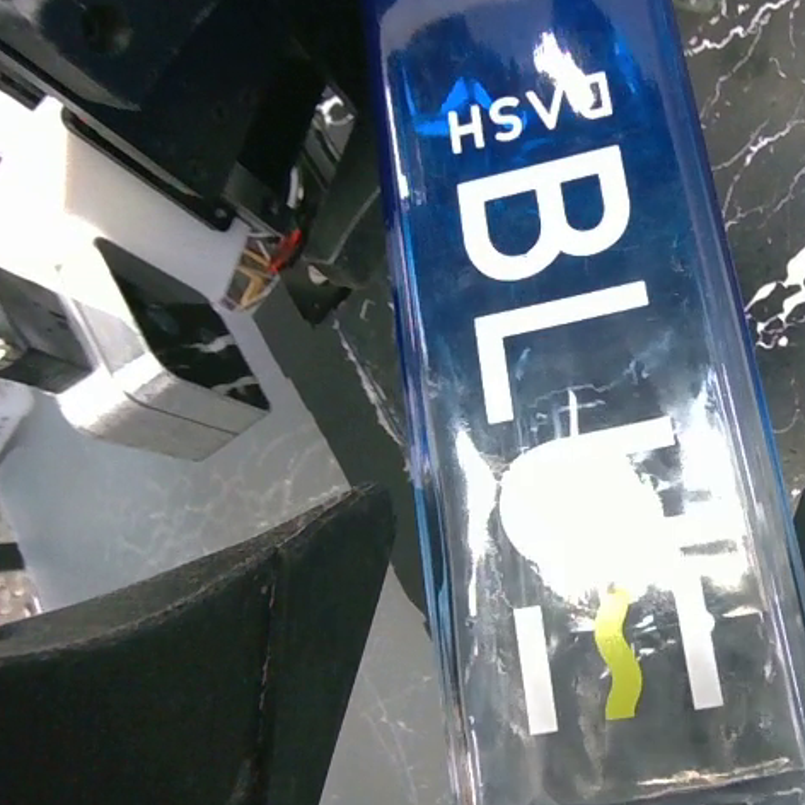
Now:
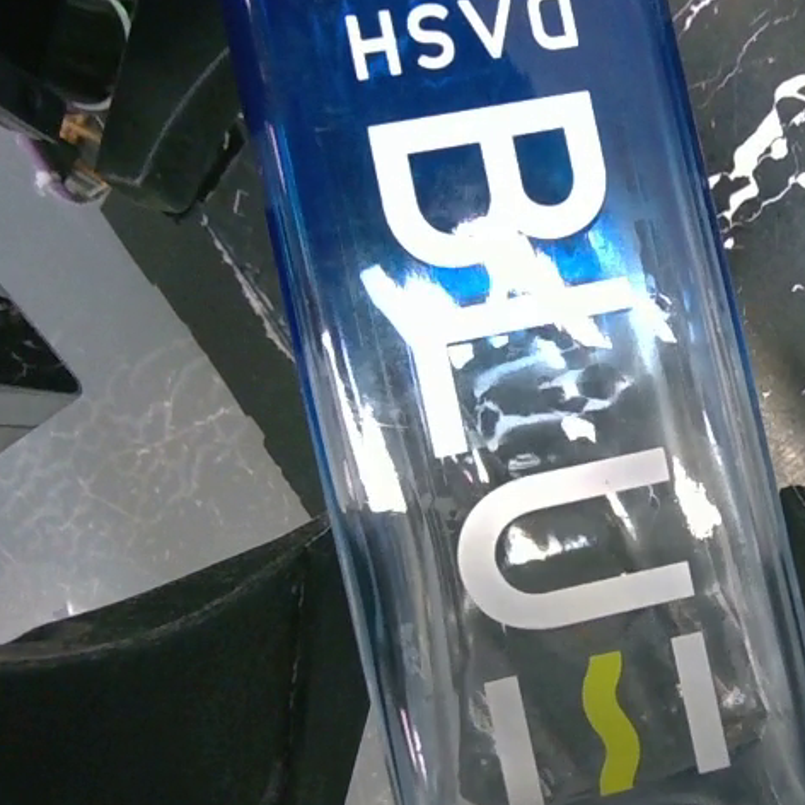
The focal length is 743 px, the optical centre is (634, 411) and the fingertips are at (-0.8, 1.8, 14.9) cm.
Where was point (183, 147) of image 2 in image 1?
[341, 265]
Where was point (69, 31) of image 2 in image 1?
[299, 172]
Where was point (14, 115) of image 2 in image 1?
[259, 218]
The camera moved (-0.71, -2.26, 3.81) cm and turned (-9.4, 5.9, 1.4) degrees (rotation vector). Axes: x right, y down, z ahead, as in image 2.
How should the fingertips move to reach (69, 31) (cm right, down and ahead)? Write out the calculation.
In image 1: (299, 172)
Lens distortion: small
Without the rotation = (299, 172) rotated by (9.4, -5.9, -1.4) degrees = (165, 20)
Shift in x = 165 - 69 = 96 px
Pixels from centre = 165 - 634 = -469 px
Depth = (focal length * move right - pixels from centre * move ahead) / shift = (743 * (-0.71) - (-469) * 3.81) / 96 = (-527.53 - (-1786.89)) / 96 = 1259.36 / 96 = 13.1 cm
Right of the camera: about -10.1 cm
Down from the camera: about -6.8 cm
From the fingertips = (right, down, depth) - fingertips = (-10.1, -6.8, 13.1) - (-0.8, 1.8, 14.9) = (-9.3, -8.6, -1.8) cm
If I closed now, would that point be between the fingertips? no
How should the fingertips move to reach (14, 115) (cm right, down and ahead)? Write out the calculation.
In image 1: (259, 218)
Lens distortion: small
Without the rotation = (259, 218) rotated by (9.4, -5.9, -1.4) degrees = (123, 75)
Shift in x = 123 - 14 = 109 px
Pixels from centre = 123 - 634 = -511 px
Depth = (focal length * move right - pixels from centre * move ahead) / shift = (743 * (-0.71) - (-511) * 3.81) / 109 = (-527.53 - (-1946.91)) / 109 = 1419.38 / 109 = 13.0 cm
Right of the camera: about -11.0 cm
Down from the camera: about -5.3 cm
From the fingertips = (right, down, depth) - fingertips = (-11.0, -5.3, 13.0) - (-0.8, 1.8, 14.9) = (-10.2, -7.1, -1.9) cm
If I closed now, would that point be between the fingertips? no
